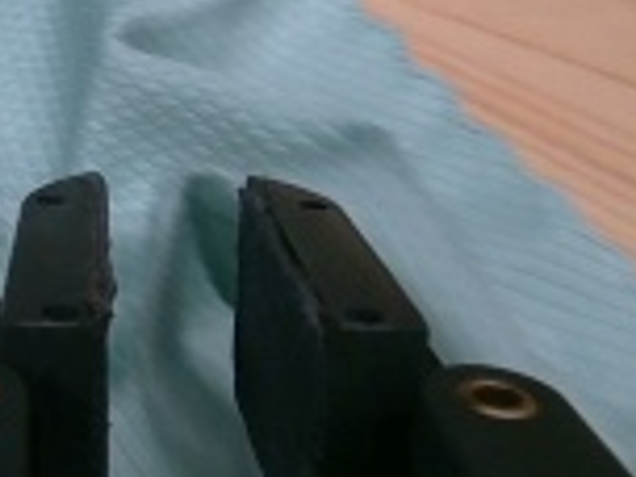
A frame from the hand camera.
| depth reading for pixel (495, 248) (cm) | 15.9 |
| depth reading for pixel (299, 399) (cm) | 8.5 |
| depth reading for pixel (600, 474) (cm) | 7.0 |
| depth reading for pixel (161, 232) (cm) | 14.1 |
| depth reading for pixel (131, 94) (cm) | 15.6 |
